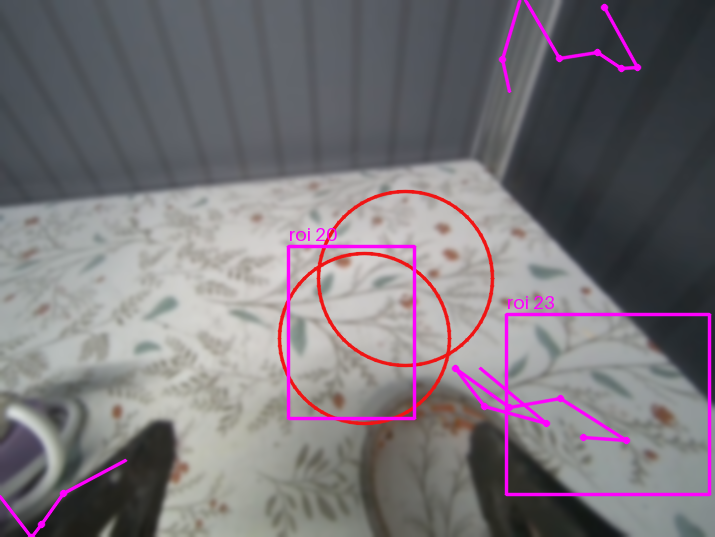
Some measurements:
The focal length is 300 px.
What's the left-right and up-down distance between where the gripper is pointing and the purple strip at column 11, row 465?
166 mm left, 72 mm down
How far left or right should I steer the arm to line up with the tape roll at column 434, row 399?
65 mm right
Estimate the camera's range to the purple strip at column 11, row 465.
160 mm
